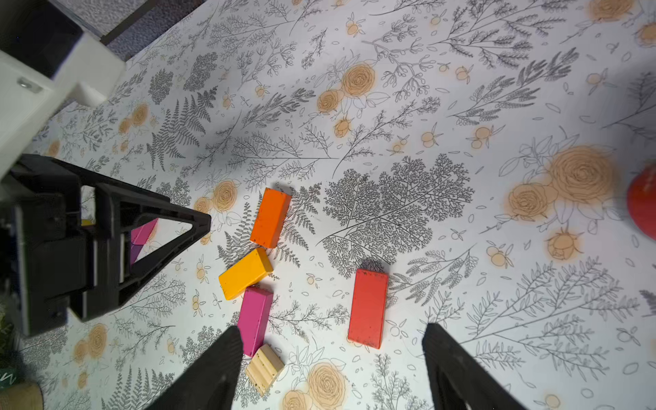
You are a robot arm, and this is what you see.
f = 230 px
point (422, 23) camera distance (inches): 9.9
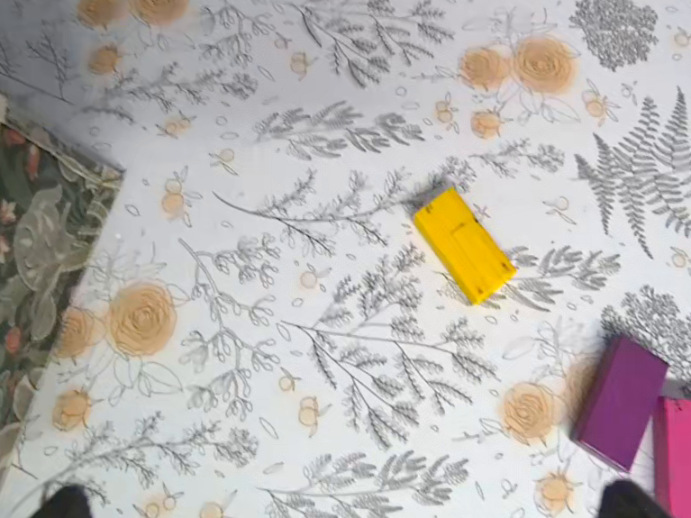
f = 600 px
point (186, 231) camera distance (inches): 14.3
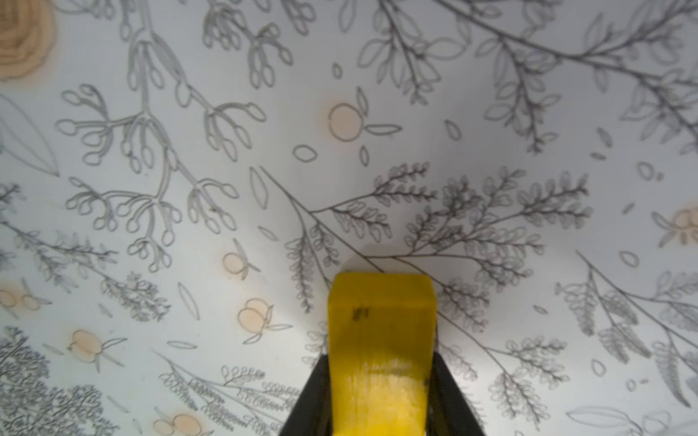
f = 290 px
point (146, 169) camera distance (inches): 3.5
